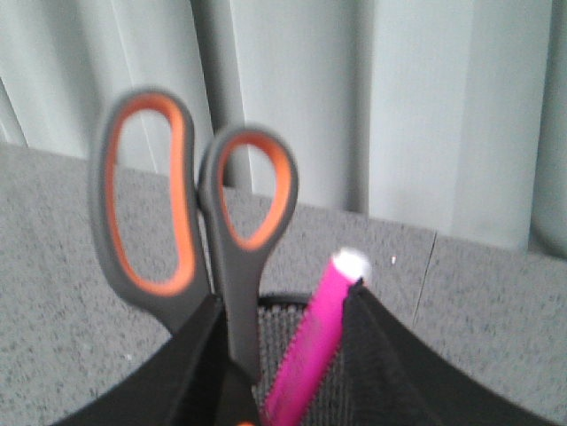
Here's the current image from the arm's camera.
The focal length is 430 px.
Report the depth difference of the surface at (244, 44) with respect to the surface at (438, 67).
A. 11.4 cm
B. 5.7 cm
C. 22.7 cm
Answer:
B
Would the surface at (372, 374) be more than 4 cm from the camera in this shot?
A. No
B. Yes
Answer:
B
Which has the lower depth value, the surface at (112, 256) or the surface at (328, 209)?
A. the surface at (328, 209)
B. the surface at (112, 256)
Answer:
B
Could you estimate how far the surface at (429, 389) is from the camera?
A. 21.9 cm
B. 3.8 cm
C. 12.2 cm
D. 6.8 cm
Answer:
D
